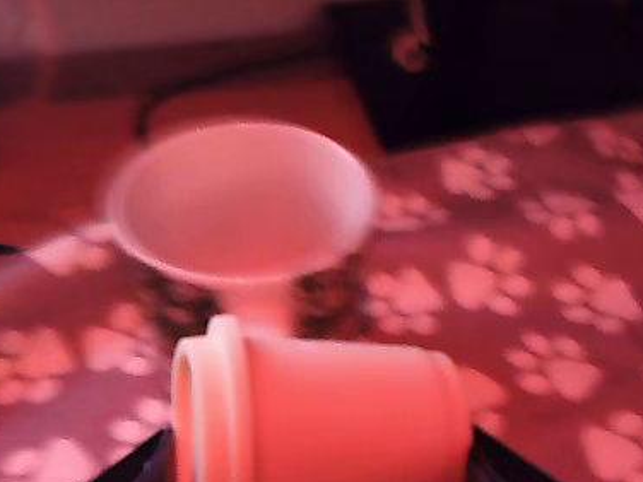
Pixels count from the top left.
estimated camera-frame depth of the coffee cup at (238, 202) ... 28.0 cm
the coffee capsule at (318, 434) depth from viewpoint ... 10.5 cm
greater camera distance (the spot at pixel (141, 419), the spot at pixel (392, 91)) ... the spot at pixel (392, 91)
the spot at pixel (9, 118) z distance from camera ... 42.2 cm
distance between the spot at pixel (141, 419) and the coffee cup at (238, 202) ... 8.5 cm
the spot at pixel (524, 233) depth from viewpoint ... 32.2 cm
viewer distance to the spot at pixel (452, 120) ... 40.2 cm
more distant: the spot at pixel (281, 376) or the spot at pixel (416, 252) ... the spot at pixel (416, 252)
